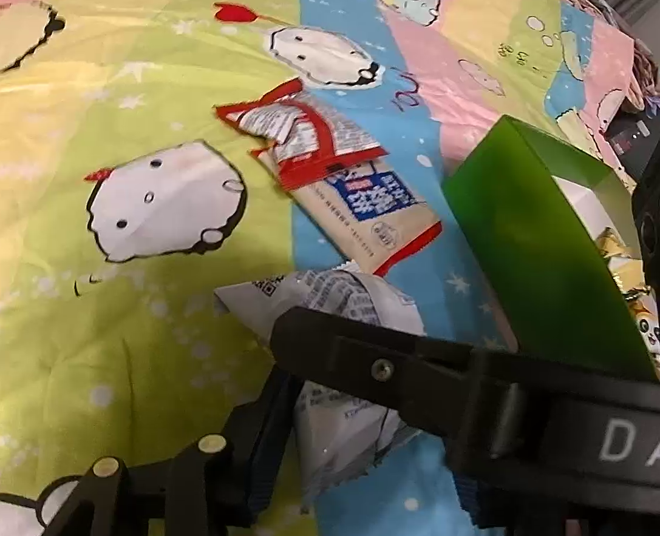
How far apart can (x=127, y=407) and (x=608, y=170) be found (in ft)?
1.32

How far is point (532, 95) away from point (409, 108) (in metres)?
0.43

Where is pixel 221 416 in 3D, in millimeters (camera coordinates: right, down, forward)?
(-38, 50, 115)

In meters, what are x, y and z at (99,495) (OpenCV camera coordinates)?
(-0.052, 0.048, 0.058)

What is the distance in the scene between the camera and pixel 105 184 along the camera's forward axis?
0.14m

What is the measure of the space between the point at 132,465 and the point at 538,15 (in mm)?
789

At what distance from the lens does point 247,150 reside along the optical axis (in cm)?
18.4

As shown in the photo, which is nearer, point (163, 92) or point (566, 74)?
point (163, 92)

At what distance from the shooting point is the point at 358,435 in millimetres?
94

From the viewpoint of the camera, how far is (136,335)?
0.384 ft

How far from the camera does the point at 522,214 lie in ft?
0.61

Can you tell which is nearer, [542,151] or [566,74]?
[542,151]

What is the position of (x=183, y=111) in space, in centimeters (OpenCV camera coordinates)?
(-8.2, -8.6, 18.1)

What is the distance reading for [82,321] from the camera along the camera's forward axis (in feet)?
0.36

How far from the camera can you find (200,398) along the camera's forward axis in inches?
4.54

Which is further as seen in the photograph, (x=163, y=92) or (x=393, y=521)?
(x=163, y=92)

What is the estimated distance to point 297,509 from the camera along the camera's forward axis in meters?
0.10

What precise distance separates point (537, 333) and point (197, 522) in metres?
0.19

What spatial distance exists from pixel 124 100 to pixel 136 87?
1.4cm

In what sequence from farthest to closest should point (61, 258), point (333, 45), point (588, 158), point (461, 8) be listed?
1. point (461, 8)
2. point (333, 45)
3. point (588, 158)
4. point (61, 258)

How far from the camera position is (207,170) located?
16.8cm

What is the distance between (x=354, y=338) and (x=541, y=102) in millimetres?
686

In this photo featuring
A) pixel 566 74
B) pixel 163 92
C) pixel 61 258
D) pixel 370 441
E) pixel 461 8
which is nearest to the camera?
pixel 370 441
